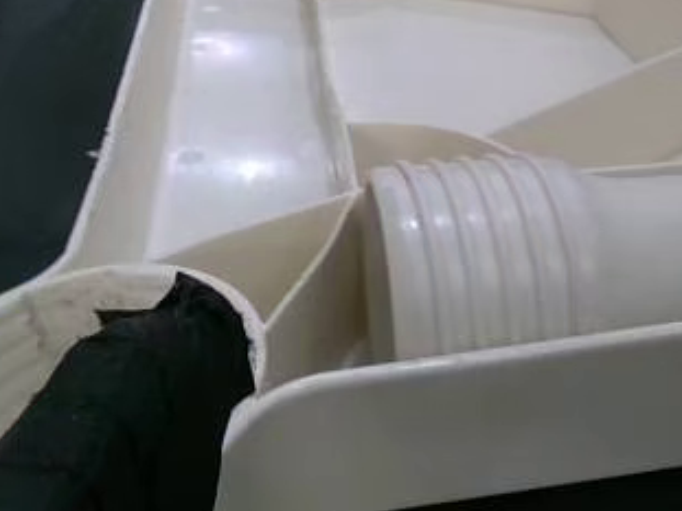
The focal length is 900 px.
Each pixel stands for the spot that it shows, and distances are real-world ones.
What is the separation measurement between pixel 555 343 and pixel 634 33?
206 millimetres

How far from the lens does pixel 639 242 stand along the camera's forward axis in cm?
15.5

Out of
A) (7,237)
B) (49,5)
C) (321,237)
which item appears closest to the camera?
(321,237)

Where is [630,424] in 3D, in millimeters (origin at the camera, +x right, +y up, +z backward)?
(50, -29, -150)

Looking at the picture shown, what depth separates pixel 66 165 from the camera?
265 mm

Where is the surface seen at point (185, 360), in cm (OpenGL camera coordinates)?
(-1.4, -1.0, -8.8)

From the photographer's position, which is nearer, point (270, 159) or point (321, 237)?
point (321, 237)

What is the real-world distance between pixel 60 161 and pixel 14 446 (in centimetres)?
20.8

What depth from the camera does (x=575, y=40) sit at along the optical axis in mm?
323

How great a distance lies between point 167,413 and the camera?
0.081 metres

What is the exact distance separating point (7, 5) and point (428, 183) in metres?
0.272

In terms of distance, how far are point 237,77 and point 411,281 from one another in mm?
164

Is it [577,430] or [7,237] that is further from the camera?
[7,237]

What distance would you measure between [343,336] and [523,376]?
0.161 ft

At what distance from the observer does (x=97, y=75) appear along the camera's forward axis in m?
0.314

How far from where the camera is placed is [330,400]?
140mm

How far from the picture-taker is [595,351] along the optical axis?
0.139 meters

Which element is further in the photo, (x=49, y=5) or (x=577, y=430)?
(x=49, y=5)

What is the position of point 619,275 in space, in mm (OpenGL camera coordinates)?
(49, -4, -154)

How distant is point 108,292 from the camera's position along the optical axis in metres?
0.146

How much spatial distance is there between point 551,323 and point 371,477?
0.040m

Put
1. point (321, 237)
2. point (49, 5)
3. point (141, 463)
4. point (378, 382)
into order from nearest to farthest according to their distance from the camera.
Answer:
point (141, 463)
point (378, 382)
point (321, 237)
point (49, 5)

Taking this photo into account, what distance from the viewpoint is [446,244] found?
0.155m
